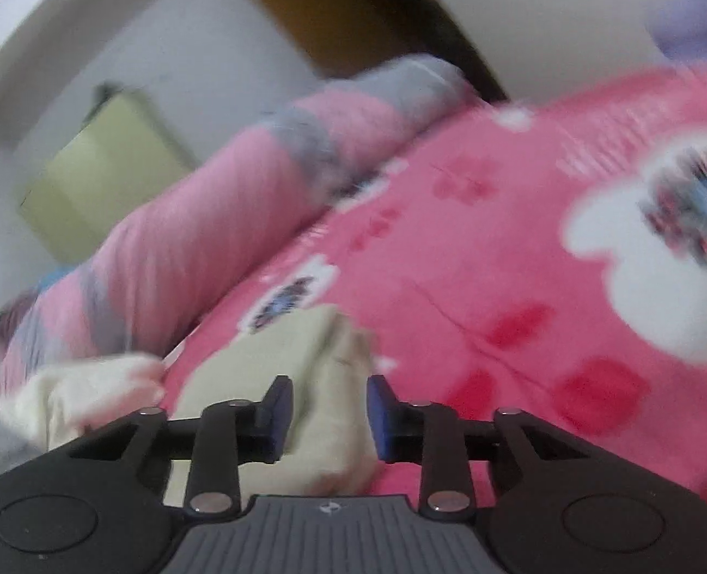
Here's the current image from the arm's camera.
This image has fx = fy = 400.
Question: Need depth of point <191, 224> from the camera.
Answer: 0.872 m

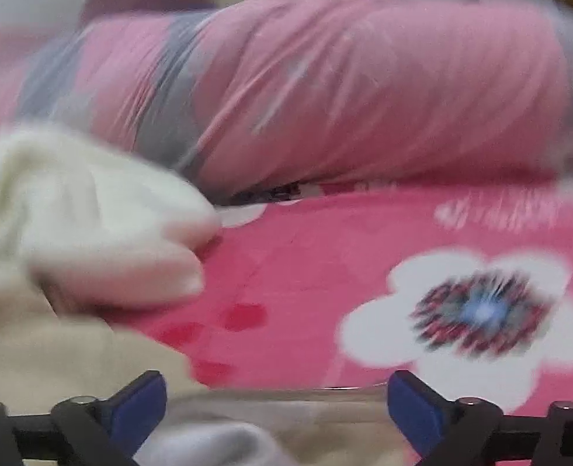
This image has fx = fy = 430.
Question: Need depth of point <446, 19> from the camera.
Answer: 0.547 m

